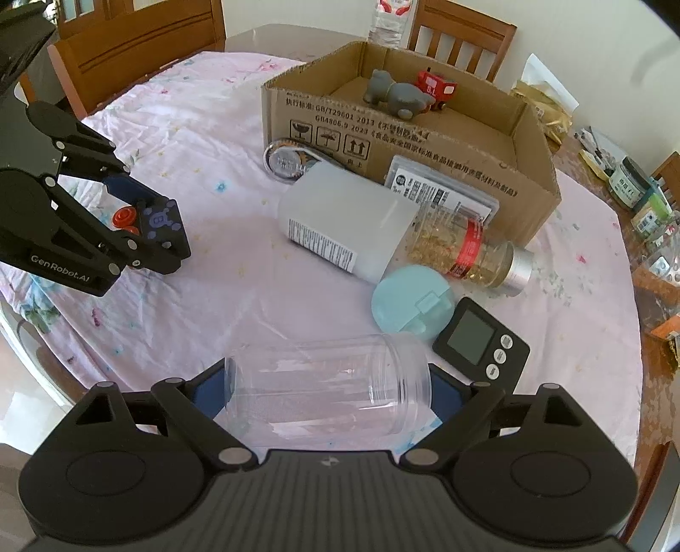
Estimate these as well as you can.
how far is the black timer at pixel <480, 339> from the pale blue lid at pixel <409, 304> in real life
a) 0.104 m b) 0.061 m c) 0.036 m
b
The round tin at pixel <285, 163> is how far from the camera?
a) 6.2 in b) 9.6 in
b
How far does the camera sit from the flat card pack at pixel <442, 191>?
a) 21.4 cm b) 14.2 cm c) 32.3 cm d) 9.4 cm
a
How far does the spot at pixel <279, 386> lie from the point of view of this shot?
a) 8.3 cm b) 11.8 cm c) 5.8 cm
b
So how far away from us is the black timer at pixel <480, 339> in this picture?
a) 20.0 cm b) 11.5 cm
a
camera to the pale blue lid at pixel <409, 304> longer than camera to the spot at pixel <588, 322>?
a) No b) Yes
a
